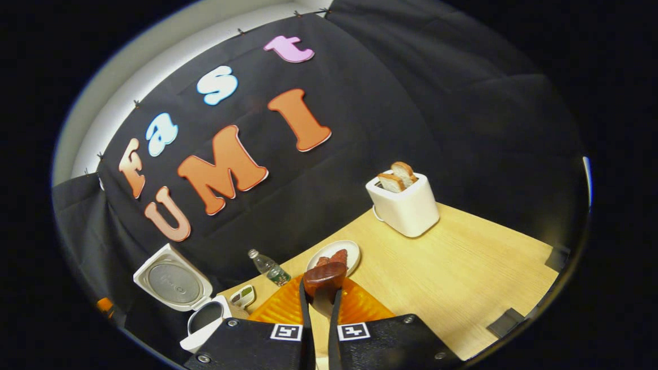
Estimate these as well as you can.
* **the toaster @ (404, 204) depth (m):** 0.41
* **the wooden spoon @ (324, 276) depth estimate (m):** 0.10
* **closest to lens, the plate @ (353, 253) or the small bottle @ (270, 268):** small bottle
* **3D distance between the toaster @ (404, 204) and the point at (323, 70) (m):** 0.73
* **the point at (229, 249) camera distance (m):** 0.73
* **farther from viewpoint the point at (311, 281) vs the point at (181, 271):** point at (181, 271)
